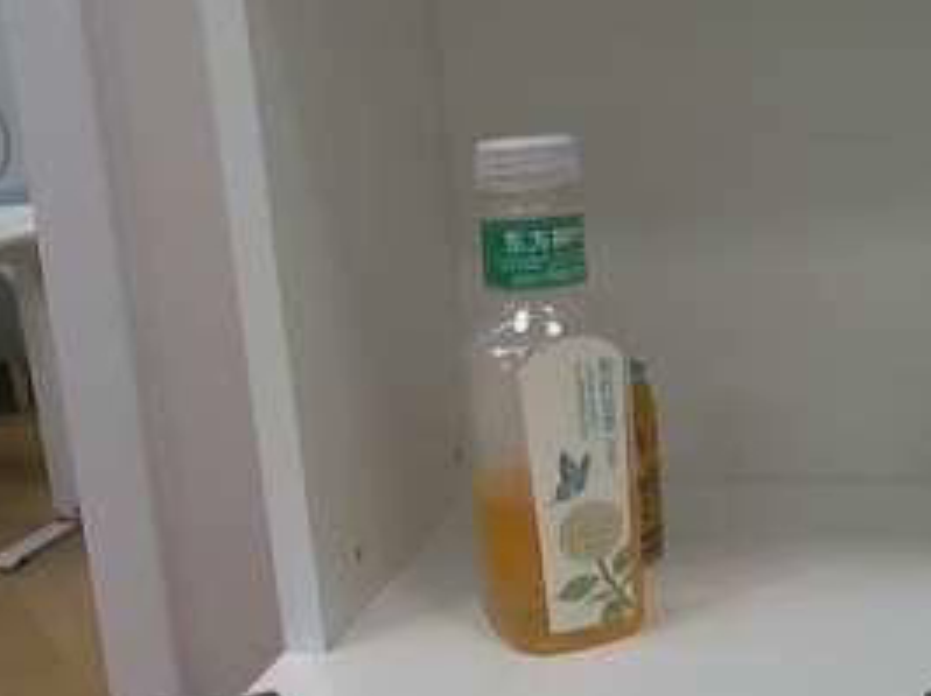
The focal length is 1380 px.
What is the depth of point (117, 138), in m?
0.805
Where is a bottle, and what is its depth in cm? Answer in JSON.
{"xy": [547, 382], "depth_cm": 52.9}
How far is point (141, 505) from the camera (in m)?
0.852
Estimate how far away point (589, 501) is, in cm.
54.4
